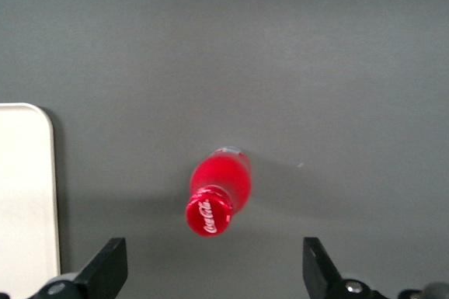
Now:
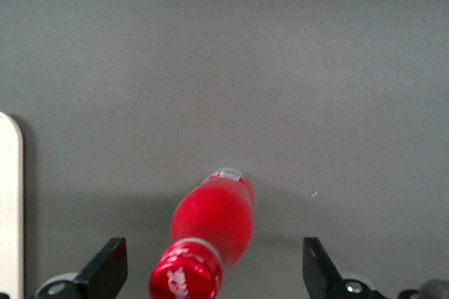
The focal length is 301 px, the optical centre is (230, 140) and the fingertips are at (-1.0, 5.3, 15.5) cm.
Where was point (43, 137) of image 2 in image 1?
[69, 128]
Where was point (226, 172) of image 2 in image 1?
[226, 148]
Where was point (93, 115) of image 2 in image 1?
[112, 105]
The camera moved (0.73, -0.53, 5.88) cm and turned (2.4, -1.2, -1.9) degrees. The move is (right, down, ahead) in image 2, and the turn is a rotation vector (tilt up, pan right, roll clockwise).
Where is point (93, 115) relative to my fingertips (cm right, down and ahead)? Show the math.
In image 1: (112, 105)
Lens distortion: small
With the camera's turn undone = (112, 105) rotated by (-2.4, 1.2, 1.9) degrees = (121, 114)
Parallax in x = 121 - 93 = 28 px
Pixels from centre = 121 - 230 = -109 px
Depth = (focal length * move right - pixels from centre * move ahead) / parallax = (301 * 0.73 - (-109) * 5.88) / 28 = (219.73 - (-640.92)) / 28 = 860.65 / 28 = 30.7 cm
Right of the camera = (x - centre x) * depth / focal length = (93 - 230) * 30.7 / 301 = -14.0 cm
Down from the camera = (y - centre y) * depth / focal length = (115 - 140) * 30.7 / 301 = -2.5 cm
From the fingertips = (right, down, depth) - fingertips = (-14.0, -2.5, 30.7) - (-1.0, 5.3, 15.5) = (-13.0, -7.8, 15.2) cm
Is that point where the fingertips would close? no
